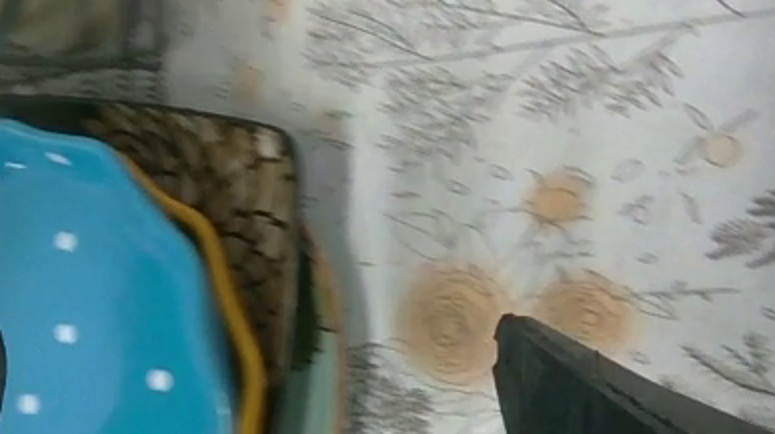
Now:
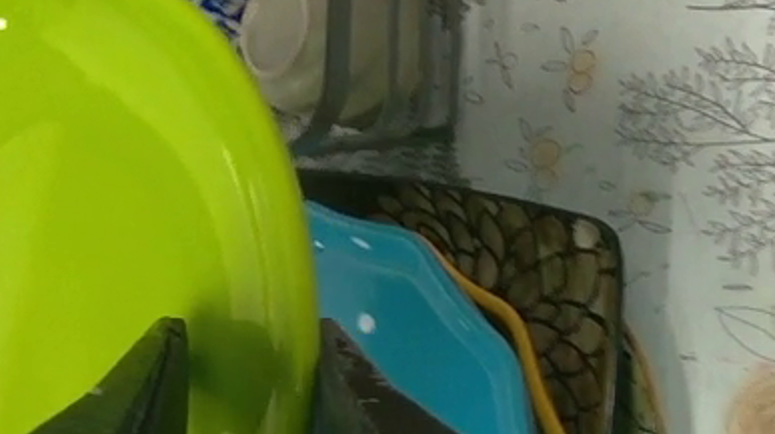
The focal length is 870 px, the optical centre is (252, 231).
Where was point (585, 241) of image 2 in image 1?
[268, 149]
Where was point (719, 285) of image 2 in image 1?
[392, 194]
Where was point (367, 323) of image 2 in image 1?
[67, 240]
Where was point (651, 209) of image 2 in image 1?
[336, 127]
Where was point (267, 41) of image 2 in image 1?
out of view
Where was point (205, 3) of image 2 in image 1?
out of view
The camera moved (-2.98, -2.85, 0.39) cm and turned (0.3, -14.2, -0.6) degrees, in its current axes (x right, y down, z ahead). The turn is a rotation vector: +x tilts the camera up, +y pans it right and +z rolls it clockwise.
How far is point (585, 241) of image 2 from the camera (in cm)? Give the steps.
Match in image 1: (268, 149)
Lens distortion: small
Corrected for the turn = (268, 149) rotated by (-0.3, 14.2, 0.6) degrees = (490, 152)
Shift in x = 490 − 585 = -95 px
Pixels from centre = 490 − 252 = 238 px
Depth = (focal length × move right − pixels from centre × move ahead) / shift = (870 × (-2.98) − 238 × 0.39) / (-95) = (-2592.6 − 92.82) / (-95) = -2685.42 / (-95) = 28.3 cm
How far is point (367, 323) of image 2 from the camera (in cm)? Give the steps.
Match in image 1: (67, 240)
Lens distortion: small
Corrected for the turn = (67, 240) rotated by (-0.3, 14.2, 0.6) degrees = (285, 244)
Shift in x = 285 − 367 = -82 px
Pixels from centre = 285 − 252 = 33 px
Depth = (focal length × move right − pixels from centre × move ahead) / shift = (870 × (-2.98) − 33 × 0.39) / (-82) = (-2592.6 − 12.87) / (-82) = -2605.47 / (-82) = 31.8 cm
